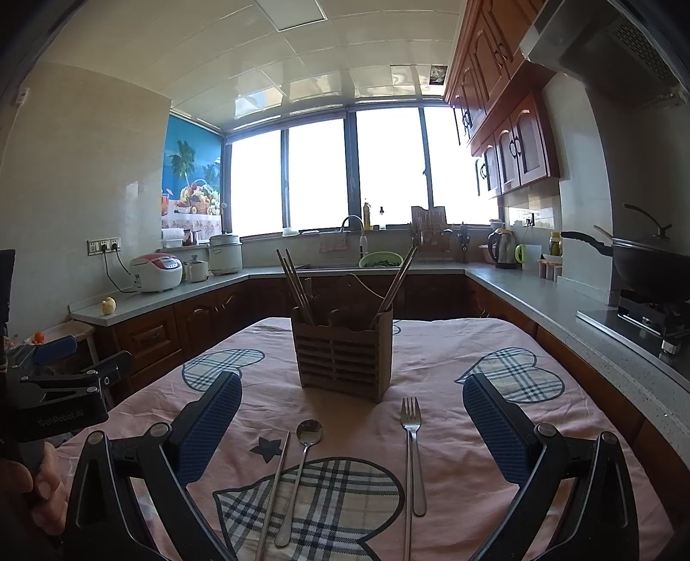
the surface at x=471, y=134 depth (cm): 151
depth margin the surface at x=180, y=264 over the surface at x=492, y=466 (cm): 114
sensor-to-surface at x=452, y=261 distance (cm): 183
sensor-to-surface at x=535, y=346 distance (cm): 48
depth margin the surface at x=382, y=91 over the surface at x=167, y=367 (cm): 86
line length the surface at x=471, y=134 to the surface at x=382, y=91 (cm): 93
